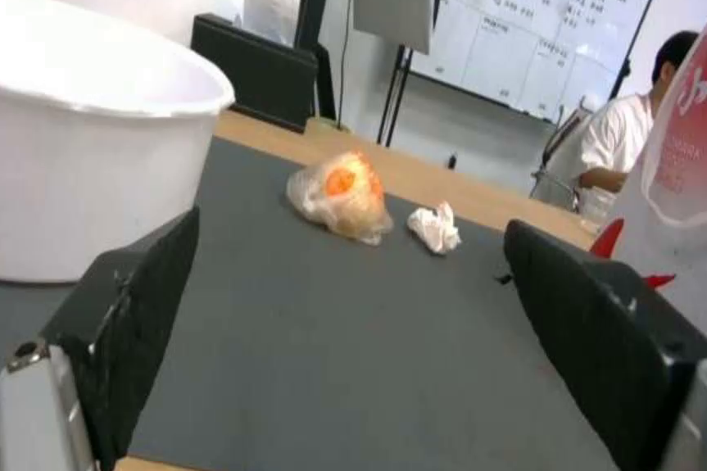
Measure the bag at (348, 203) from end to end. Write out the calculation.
Physical size ~ 7.8 cm
Opposite edges: (308, 219), (382, 191)
Size in pixels = sqrt((382 - 308)**2 + (219 - 191)**2) = 79 px
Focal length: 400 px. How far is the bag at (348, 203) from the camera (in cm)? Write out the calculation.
Depth = focal length * physical size / size in pixels = 400 * 7.8 / 79 = 39.5 cm
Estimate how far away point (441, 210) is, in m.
0.434
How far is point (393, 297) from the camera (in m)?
0.337
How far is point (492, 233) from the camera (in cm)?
55.2
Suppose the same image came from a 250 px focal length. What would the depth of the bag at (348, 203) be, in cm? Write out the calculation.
Depth = focal length * physical size / size in pixels = 250 * 7.8 / 79 = 24.7 cm
